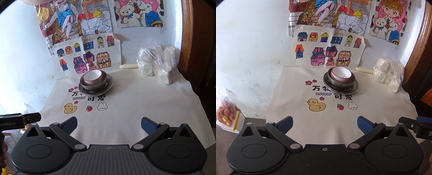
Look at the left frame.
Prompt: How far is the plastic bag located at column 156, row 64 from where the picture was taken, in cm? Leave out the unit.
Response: 41.2

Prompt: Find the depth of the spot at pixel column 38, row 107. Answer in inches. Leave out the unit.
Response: 32.8

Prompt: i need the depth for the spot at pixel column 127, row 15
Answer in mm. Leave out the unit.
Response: 371

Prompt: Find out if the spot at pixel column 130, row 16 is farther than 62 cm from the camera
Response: nope

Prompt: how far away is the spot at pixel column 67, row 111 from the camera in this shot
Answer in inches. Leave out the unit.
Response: 16.0

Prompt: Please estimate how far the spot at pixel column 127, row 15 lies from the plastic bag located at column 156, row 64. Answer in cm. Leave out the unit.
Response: 28.3

